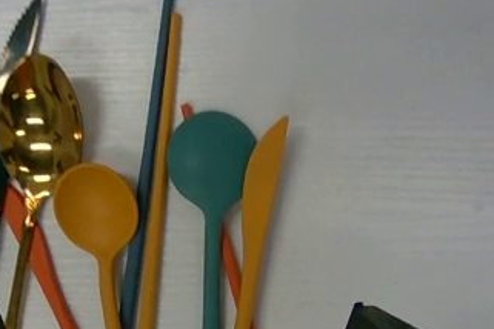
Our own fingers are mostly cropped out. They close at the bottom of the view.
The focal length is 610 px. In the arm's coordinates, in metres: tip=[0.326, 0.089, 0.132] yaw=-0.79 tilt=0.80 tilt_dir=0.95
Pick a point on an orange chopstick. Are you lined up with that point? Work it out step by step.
Orange chopstick: pixel (231, 265)
Where the gripper would land if lowered vertically: (226, 258)
Gap right in the picture ~ 0.002 m
Gap up in the picture ~ -0.004 m
Picture right, in the arm's axes = (cos(yaw), sin(yaw)) = (cos(-0.79), sin(-0.79)) = (0.704, -0.710)
Picture up, in the arm's axes = (-sin(yaw), cos(yaw)) = (0.710, 0.704)
Move = gap right * picture right + gap up * picture up = 0.002 * (0.704, -0.710) + (-0.004) * (0.710, 0.704) = (-0.001, -0.004) m
Target = tip + move = (0.326, 0.089) + (-0.001, -0.004) = (0.325, 0.085) m
Length of the move = sqrt((-0.001)**2 + (-0.004)**2) = 0.004 m
Lined up (within 0.02 m)? 0.004 < 0.02, so yes
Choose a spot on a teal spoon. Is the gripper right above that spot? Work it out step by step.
Teal spoon: pixel (211, 146)
Where the gripper would land if lowered vertically: (226, 258)
Gap right in the picture ~ -0.006 m
Gap up in the picture ~ 0.049 m
Picture right, in the arm's axes = (cos(yaw), sin(yaw)) = (cos(-0.79), sin(-0.79)) = (0.704, -0.710)
Picture up, in the arm's axes = (-sin(yaw), cos(yaw)) = (0.710, 0.704)
Move = gap right * picture right + gap up * picture up = -0.006 * (0.704, -0.710) + 0.049 * (0.710, 0.704) = (0.031, 0.039) m
Target = tip + move = (0.326, 0.089) + (0.031, 0.039) = (0.357, 0.128) m
Length of the move = sqrt(0.031**2 + 0.039**2) = 0.050 m
Lined up (within 0.02 m)? 0.050 >= 0.02, so no
